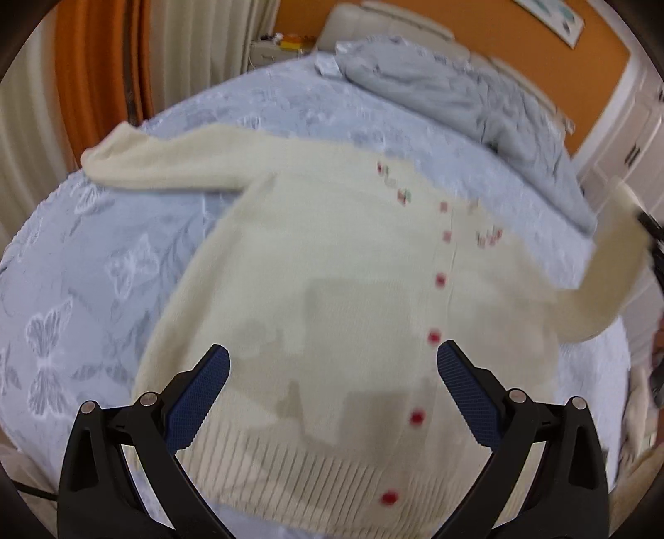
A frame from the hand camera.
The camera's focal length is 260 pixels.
Depth of point x=543, y=220 minus depth of point x=371, y=337? Give it in mm.
Answer: 391 mm.
the depth at point x=172, y=389? Give it in mm.
Answer: 70 mm.
Depth of point x=430, y=129 from the viewer? Give it in mm.
Answer: 680 mm.
If I drew a straight line from point x=149, y=307 to point x=223, y=114, how long would it be? Give it in mm.
Answer: 423 mm.
What distance separates point x=149, y=307 from the camera? Give it in mm.
Answer: 200 mm.
Is point x=223, y=114 further back in the scene than point x=176, y=235? (Y/N)
Answer: Y.
Estimate the real-world distance between point x=172, y=389 and point x=176, y=235. Give it in mm.
Answer: 229 mm.
